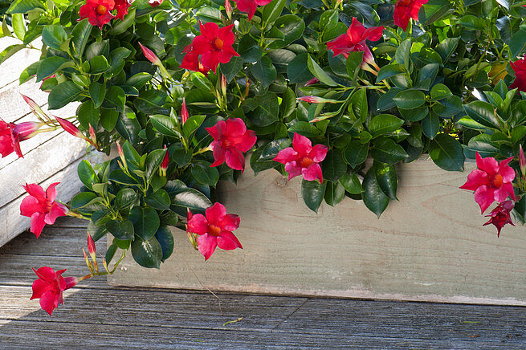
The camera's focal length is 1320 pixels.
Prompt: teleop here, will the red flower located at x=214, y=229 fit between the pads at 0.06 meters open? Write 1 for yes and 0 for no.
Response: 0

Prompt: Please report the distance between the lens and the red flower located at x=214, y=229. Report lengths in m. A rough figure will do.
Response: 1.7 meters.

